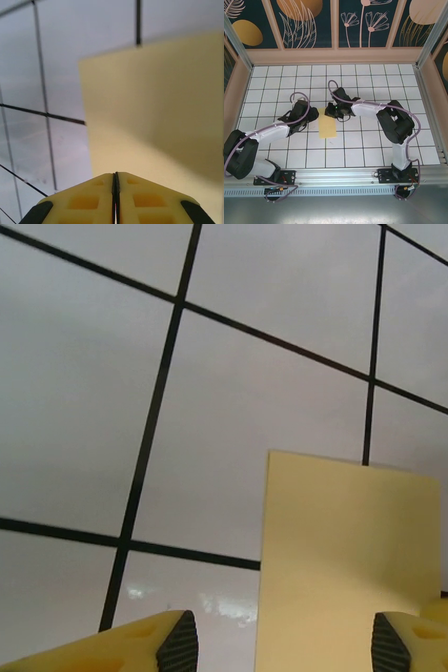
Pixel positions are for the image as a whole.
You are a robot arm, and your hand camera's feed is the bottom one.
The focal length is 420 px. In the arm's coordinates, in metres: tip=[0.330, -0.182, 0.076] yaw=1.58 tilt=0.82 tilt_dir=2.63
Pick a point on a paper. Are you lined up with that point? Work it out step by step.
Paper: at (349, 571)
Spot straight below the gripper: (195, 609)
Error right in the picture ≈ 0.068 m
Error up in the picture ≈ 0.013 m
Picture right, in the arm's axes = (cos(yaw), sin(yaw)) = (cos(1.58), sin(1.58)) = (-0.009, 1.000)
Picture up, in the arm's axes = (-sin(yaw), cos(yaw)) = (-1.000, -0.009)
Move = error right * picture right + error up * picture up = 0.068 * (-0.009, 1.000) + 0.013 * (-1.000, -0.009) = (-0.014, 0.068) m
New position = tip + move = (0.330, -0.182) + (-0.014, 0.068) = (0.316, -0.114) m
Distance to move = sqrt((-0.014)^2 + 0.068^2) = 0.069 m
Lined up (within 0.02 m)? 0.069 >= 0.02, so no
